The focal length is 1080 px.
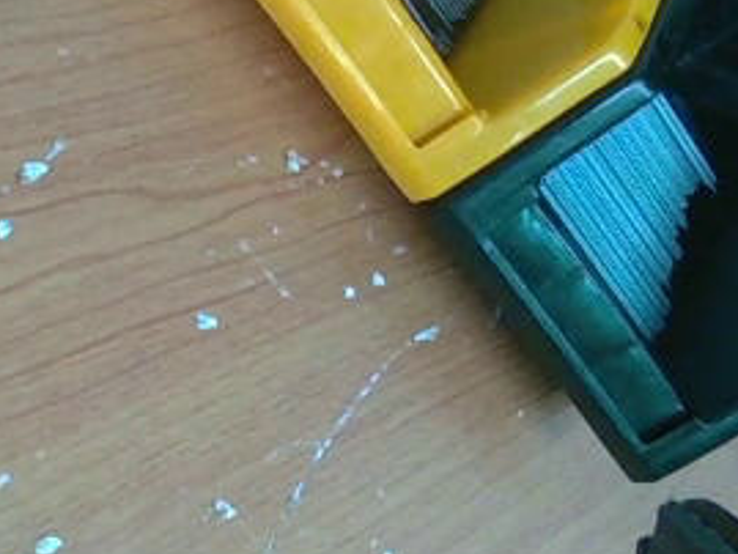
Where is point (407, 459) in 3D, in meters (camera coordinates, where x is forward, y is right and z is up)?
(0.319, 0.010, -0.052)

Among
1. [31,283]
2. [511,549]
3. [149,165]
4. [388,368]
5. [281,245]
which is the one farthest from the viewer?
[511,549]

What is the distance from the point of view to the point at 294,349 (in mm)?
295

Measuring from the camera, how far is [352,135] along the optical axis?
0.323 meters

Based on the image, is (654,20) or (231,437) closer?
(231,437)

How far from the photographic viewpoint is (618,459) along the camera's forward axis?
0.352m

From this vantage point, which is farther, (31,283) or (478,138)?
(478,138)

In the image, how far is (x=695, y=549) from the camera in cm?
9.0

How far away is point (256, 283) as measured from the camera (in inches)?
11.37

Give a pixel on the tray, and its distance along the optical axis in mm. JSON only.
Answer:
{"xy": [283, 1], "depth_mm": 275}

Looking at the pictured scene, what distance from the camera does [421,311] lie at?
33.2cm

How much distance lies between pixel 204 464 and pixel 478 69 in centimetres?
14.7

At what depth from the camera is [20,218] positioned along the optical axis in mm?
242

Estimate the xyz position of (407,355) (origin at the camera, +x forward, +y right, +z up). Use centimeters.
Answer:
(32.5, 1.0, -2.3)

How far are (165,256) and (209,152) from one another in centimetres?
3.3

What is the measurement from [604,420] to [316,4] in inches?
6.13

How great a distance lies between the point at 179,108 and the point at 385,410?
0.345 feet

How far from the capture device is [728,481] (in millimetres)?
439
